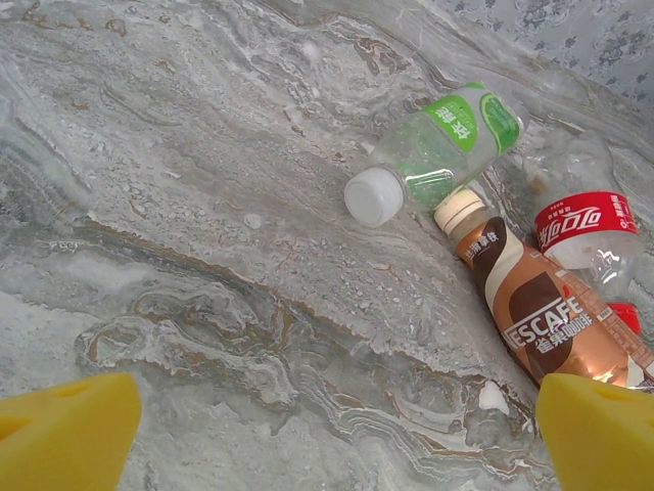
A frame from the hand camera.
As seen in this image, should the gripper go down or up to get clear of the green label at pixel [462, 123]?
down
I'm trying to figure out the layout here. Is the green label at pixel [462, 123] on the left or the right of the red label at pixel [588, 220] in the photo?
left
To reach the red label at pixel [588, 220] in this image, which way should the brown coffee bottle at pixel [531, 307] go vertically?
up
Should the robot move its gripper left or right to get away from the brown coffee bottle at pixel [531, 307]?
left
